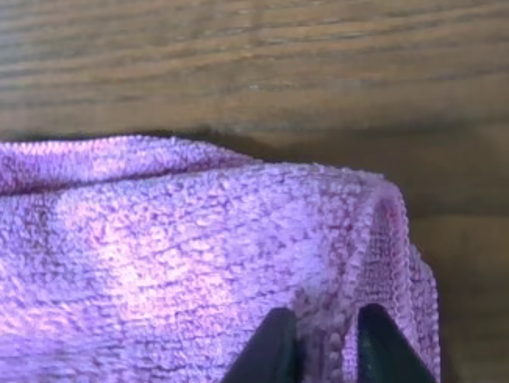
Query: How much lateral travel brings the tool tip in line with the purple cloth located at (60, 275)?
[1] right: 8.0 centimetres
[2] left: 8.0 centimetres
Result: [2]
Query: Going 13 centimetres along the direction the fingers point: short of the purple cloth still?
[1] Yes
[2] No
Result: [2]
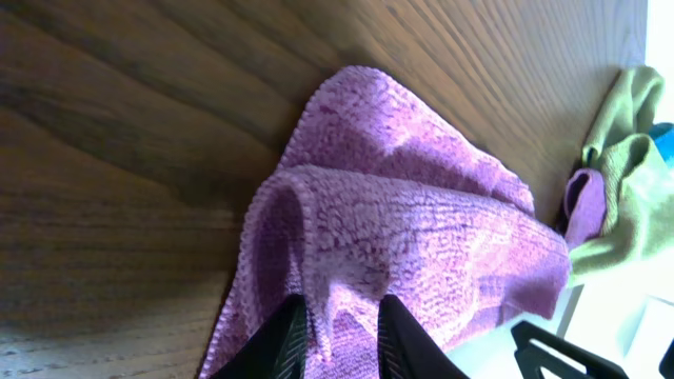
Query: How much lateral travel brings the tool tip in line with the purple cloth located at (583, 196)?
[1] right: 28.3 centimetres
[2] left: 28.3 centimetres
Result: [1]
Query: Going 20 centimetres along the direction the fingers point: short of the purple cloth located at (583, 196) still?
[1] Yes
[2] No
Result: [1]
